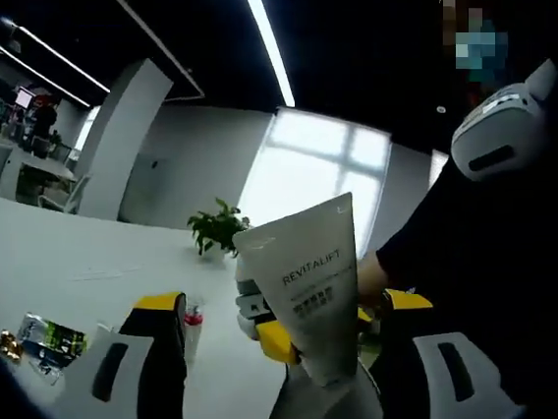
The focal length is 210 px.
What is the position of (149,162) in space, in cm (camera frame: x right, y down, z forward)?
(-238.1, -82.8, 324.1)

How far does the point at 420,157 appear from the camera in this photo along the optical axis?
7.969 feet

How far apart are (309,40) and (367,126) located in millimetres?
1512

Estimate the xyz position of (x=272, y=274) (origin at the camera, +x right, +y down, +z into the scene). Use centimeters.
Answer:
(-0.3, 2.8, 8.6)

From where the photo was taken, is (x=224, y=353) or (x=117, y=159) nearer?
(x=224, y=353)

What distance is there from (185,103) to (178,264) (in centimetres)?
360.3

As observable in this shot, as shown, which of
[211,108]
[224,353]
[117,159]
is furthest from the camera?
[211,108]

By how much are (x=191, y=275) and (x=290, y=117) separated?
2.757 m

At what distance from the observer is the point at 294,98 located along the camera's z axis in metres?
2.647

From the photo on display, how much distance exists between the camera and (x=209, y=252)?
1135 millimetres

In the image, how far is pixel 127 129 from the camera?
231.0 cm

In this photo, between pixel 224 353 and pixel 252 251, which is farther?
pixel 224 353

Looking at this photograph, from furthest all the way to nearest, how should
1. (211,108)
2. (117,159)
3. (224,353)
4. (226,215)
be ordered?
(211,108) > (117,159) > (226,215) > (224,353)

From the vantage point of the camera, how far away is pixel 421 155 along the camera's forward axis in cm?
242.9

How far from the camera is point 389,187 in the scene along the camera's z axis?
2.482 meters

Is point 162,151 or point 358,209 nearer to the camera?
point 358,209

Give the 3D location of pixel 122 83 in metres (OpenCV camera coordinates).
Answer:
(-2.417, -1.875, 2.054)

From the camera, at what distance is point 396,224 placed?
2.401 meters

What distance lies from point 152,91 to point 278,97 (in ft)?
6.642

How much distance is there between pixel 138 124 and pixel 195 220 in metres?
2.512

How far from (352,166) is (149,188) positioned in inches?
130.20

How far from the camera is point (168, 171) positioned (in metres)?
3.135

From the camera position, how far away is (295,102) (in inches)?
111.19
